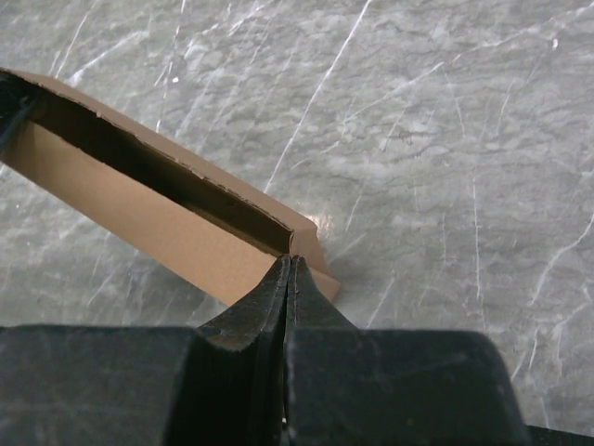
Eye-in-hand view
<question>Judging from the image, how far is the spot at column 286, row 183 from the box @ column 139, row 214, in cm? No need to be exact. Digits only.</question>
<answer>15</answer>
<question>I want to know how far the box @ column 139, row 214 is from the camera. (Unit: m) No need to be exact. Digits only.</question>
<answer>0.17</answer>
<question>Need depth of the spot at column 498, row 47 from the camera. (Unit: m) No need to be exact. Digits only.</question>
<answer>0.29</answer>
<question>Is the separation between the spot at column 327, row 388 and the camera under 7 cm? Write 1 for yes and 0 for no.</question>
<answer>1</answer>
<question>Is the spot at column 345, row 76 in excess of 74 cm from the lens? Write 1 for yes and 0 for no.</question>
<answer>0</answer>
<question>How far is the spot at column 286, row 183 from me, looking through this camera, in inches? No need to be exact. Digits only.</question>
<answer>12</answer>
